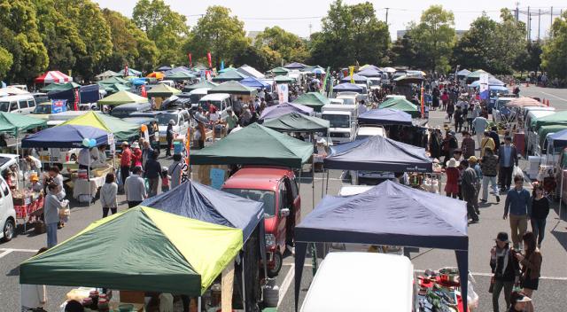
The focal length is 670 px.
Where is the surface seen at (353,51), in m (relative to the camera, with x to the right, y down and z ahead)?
(8.22, -12.15, 78.69)

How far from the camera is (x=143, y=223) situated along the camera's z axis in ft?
26.2

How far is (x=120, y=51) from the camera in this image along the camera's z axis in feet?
235

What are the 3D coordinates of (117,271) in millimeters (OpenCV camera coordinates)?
(-1758, 1224, 7137)

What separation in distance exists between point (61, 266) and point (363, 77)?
144 ft

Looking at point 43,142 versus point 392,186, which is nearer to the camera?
point 392,186

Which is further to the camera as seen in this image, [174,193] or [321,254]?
[321,254]

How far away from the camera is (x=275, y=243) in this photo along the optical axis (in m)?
11.9

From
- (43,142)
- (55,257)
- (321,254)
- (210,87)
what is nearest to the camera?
(55,257)

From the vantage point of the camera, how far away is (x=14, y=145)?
24078 millimetres

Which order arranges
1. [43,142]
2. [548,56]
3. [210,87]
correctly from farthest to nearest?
1. [548,56]
2. [210,87]
3. [43,142]

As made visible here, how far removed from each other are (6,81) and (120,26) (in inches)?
1062

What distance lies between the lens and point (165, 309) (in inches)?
341

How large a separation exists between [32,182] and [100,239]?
367 inches

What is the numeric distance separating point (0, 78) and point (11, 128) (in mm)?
26665

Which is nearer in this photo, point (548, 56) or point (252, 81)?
point (252, 81)

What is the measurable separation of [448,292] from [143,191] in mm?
7764

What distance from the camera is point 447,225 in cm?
884

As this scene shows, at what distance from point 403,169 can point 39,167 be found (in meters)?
10.9

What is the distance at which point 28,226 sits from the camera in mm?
15625

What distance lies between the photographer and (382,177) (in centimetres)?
1767

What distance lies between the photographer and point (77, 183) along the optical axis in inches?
709

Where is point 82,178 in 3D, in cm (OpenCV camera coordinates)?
(-538, 61, 1806)
